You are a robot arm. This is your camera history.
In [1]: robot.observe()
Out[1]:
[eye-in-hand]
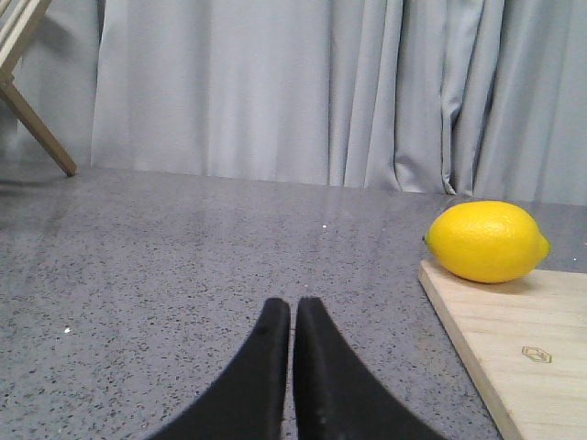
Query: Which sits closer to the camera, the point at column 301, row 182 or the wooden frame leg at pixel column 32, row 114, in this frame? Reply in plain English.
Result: The wooden frame leg at pixel column 32, row 114, it seems.
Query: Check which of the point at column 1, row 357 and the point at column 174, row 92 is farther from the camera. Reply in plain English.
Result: The farther one is the point at column 174, row 92.
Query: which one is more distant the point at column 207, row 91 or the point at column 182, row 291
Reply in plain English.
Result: the point at column 207, row 91
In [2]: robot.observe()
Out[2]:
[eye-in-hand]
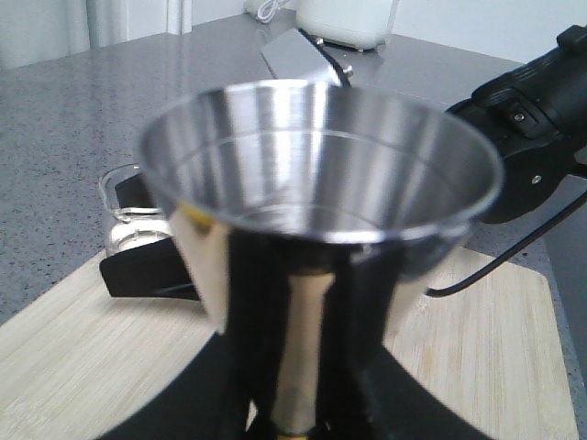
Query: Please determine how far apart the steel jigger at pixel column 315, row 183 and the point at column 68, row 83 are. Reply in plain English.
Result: Estimated: 538 millimetres.
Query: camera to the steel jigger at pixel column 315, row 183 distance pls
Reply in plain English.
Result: The camera is 112 millimetres from the steel jigger at pixel column 315, row 183.
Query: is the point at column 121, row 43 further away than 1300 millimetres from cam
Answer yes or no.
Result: no
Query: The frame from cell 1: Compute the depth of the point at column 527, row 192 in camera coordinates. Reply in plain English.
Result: It's about 757 millimetres away.
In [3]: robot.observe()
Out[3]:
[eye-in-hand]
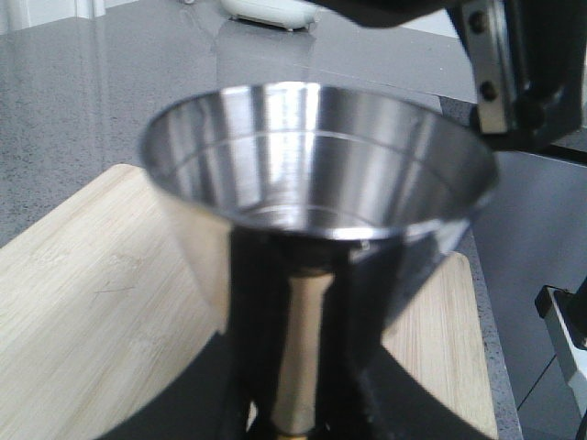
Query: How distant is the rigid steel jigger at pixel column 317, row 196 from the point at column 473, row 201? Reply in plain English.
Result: They're about 44 millimetres apart.
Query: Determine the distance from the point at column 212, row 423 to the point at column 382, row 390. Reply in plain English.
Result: Straight line: 26 millimetres.
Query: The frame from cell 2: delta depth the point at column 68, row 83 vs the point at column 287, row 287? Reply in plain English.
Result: The point at column 68, row 83 is 494 millimetres farther back.
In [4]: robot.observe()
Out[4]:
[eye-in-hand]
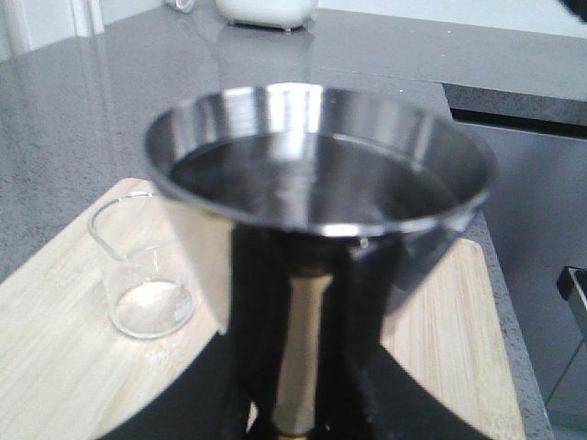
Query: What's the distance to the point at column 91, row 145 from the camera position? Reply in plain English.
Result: 452 millimetres from the camera.
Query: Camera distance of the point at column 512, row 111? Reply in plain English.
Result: It's roughly 744 millimetres from the lens.
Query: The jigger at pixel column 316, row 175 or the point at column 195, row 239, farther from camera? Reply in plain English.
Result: The jigger at pixel column 316, row 175 is further away.
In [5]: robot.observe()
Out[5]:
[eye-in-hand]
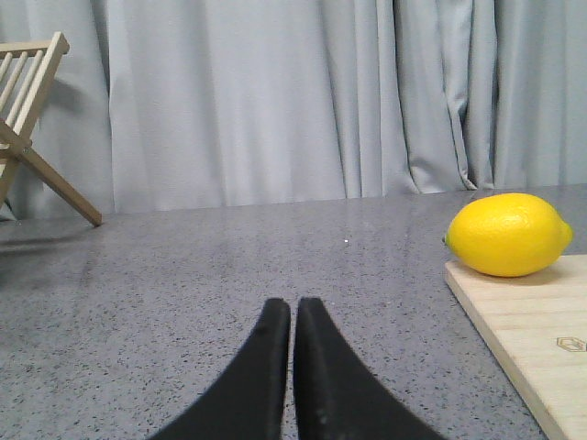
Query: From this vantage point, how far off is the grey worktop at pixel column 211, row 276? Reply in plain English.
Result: The grey worktop at pixel column 211, row 276 sits about 466 millimetres away.
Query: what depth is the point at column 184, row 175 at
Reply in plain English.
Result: Somewhere near 727 millimetres.
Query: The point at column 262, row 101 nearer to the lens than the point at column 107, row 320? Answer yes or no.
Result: no
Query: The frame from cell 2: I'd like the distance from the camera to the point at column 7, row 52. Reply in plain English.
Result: About 567 millimetres from the camera.
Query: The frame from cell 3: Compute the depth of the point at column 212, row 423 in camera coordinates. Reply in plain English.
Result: Around 62 millimetres.
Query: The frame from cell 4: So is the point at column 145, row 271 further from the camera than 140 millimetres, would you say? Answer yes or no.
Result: yes
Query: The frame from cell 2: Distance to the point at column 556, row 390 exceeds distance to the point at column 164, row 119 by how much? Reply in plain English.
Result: Around 166 millimetres deeper.
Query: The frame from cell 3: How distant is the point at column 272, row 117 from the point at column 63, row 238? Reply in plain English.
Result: Roughly 221 millimetres.
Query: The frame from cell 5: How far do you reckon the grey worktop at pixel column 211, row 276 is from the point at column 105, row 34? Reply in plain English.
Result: They're about 432 millimetres apart.
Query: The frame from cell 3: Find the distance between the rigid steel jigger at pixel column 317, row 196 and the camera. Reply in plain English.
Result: Its depth is about 116 millimetres.
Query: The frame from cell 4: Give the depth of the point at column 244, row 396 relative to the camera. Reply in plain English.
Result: Looks like 72 millimetres.
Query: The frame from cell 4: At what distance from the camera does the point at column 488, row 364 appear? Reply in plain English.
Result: Estimated at 238 millimetres.
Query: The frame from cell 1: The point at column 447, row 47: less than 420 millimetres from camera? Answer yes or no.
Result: no
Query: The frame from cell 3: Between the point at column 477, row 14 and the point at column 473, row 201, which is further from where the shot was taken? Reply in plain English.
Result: I'd go with the point at column 477, row 14.
